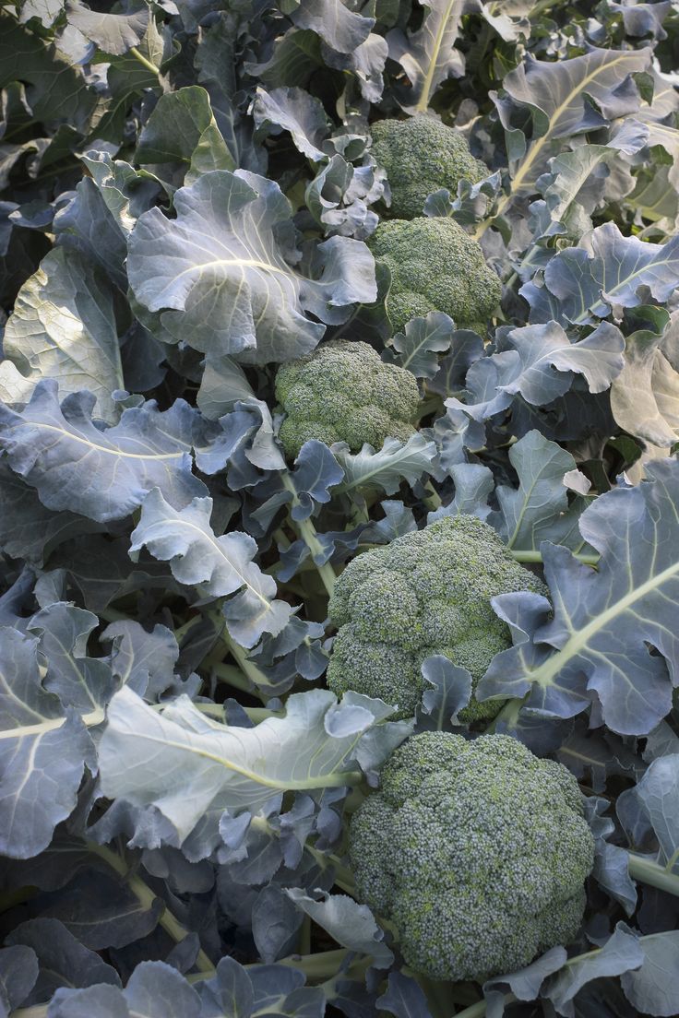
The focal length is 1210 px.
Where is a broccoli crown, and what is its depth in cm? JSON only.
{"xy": [473, 854], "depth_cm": 78.9}
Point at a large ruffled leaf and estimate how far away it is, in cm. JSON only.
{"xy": [233, 756], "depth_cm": 75.4}
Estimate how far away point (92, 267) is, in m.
1.104
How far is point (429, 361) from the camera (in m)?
1.102
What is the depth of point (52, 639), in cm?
89.6
